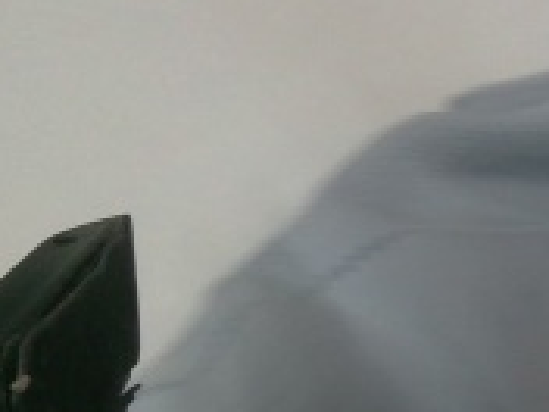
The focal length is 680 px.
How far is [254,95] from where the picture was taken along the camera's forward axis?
0.26 meters

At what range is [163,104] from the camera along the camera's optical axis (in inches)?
10.44

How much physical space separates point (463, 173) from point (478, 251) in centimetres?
3.0

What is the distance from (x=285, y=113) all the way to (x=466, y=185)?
0.252ft

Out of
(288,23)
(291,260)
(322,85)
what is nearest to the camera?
(291,260)

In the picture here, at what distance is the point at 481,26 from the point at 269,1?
0.09 metres

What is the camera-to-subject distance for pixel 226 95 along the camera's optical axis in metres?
0.26

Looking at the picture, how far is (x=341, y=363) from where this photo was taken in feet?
0.59

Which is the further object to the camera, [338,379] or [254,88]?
[254,88]

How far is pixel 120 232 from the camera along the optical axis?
94 millimetres

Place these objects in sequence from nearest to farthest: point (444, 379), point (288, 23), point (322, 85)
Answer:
point (444, 379)
point (322, 85)
point (288, 23)

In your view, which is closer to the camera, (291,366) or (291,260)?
(291,366)

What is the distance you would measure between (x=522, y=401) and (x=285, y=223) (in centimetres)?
9.4

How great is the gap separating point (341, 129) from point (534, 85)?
2.80 inches

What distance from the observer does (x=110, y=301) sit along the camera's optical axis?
0.09m

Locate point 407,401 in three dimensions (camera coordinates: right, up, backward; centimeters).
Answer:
(3.4, -5.0, -17.1)

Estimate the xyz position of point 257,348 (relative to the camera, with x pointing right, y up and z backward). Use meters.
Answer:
(-0.005, -0.041, -0.198)

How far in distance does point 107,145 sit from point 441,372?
151mm

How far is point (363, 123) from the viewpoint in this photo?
243 millimetres

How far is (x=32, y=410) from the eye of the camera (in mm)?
69

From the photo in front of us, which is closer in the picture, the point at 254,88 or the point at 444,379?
the point at 444,379

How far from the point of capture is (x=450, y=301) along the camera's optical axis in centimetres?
18.3

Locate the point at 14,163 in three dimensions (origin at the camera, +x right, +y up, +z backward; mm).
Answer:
(-97, 16, -263)
